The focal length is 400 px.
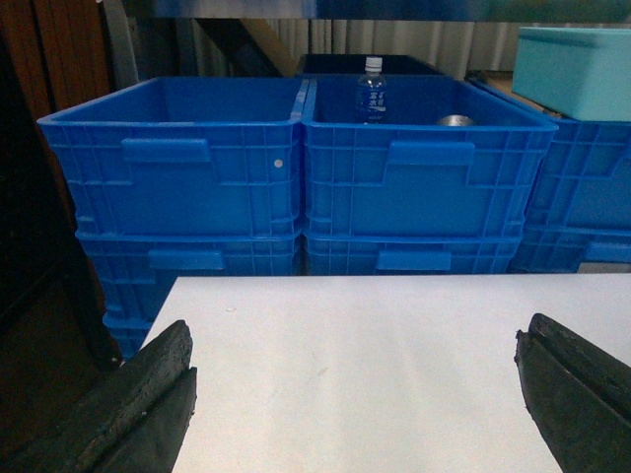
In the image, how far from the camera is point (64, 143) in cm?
47.1

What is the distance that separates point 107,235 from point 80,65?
1.419ft

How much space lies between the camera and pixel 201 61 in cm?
113.9

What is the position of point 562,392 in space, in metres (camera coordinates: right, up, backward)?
(0.050, -0.031, -0.083)

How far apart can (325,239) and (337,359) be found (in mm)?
175

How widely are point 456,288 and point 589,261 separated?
0.770 feet

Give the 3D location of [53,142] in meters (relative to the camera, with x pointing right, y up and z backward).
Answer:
(-0.322, 0.123, -0.473)

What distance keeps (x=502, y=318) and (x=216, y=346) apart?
0.342m

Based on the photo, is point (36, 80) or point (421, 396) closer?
point (421, 396)

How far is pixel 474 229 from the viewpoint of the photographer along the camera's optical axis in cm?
54.6

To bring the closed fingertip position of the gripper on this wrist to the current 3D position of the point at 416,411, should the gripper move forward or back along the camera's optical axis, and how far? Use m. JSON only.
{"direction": "forward", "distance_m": 0.272}

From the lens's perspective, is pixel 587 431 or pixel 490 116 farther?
pixel 490 116

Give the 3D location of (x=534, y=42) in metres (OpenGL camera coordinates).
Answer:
(0.312, 0.301, -0.586)

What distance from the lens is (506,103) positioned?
605 mm

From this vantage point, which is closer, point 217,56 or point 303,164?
point 303,164

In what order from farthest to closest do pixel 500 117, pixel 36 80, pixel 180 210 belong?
pixel 36 80 > pixel 500 117 > pixel 180 210

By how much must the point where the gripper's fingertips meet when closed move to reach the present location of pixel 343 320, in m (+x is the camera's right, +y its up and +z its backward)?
(0.015, -0.069, -0.382)

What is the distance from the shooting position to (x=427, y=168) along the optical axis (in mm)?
499

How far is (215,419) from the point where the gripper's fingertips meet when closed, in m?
0.315

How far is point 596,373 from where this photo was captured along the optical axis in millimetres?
79

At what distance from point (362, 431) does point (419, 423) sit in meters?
0.054

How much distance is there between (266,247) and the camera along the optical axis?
0.550 m

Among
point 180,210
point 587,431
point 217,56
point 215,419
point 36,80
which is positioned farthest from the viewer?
point 217,56

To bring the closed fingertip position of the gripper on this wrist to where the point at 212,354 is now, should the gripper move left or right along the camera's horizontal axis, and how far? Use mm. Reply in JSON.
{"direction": "left", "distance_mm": 130}

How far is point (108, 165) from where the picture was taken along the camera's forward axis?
0.485 metres

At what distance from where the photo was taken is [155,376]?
0.083m
